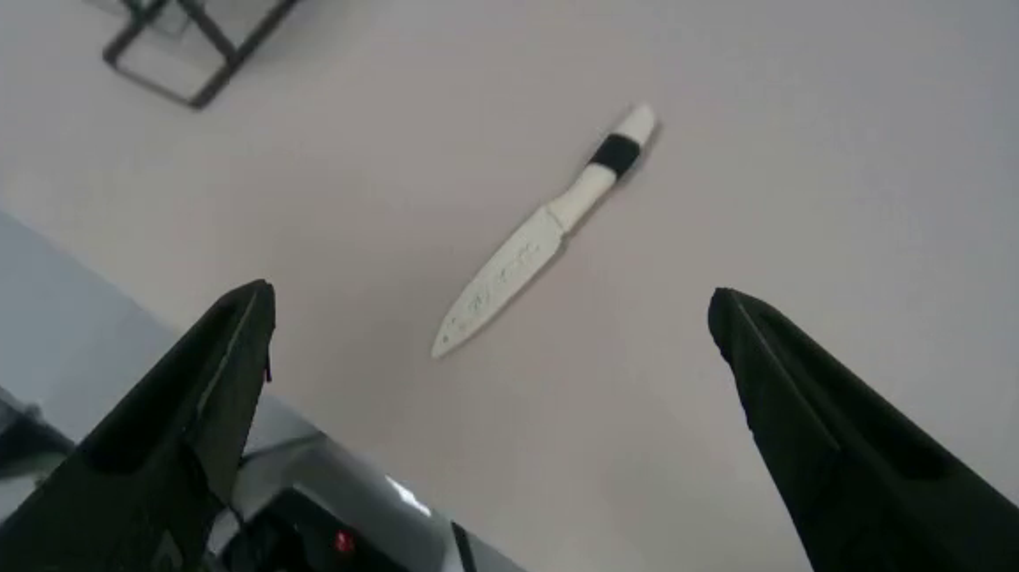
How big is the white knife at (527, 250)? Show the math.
Physical size ~ 20.0 cm
Edges: (433, 347), (656, 118)
Apparent size = sqrt((656 - 433)**2 + (347 - 118)**2) = 320 px
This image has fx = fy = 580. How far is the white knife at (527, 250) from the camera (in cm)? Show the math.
Depth = focal length * physical size / apparent size = 580 * 20.0 / 320 = 36.2 cm
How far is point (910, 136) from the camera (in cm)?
33.7
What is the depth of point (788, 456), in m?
0.096
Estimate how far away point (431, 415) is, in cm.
33.0
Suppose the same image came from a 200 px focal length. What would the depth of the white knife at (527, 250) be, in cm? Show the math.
Depth = focal length * physical size / apparent size = 200 * 20.0 / 320 = 12.5 cm
